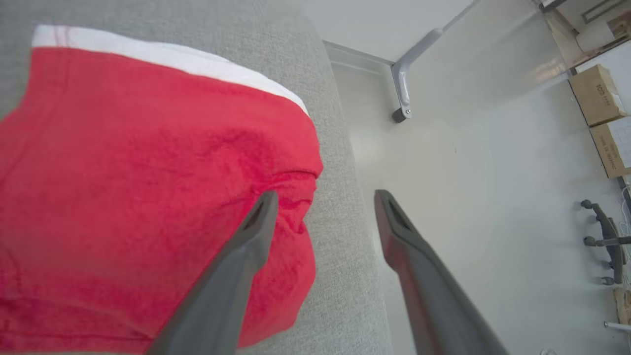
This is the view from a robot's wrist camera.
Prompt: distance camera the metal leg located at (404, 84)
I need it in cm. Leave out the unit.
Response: 84.5

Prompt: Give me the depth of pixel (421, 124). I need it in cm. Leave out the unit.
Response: 92.5

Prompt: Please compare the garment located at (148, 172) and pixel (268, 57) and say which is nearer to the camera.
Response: garment located at (148, 172)

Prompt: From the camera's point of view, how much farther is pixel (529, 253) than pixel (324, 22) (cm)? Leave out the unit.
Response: 56.2

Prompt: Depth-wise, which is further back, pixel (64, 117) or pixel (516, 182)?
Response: pixel (516, 182)

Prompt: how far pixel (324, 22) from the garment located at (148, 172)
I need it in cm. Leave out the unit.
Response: 68.3

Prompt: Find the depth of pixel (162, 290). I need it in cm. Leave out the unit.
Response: 11.7

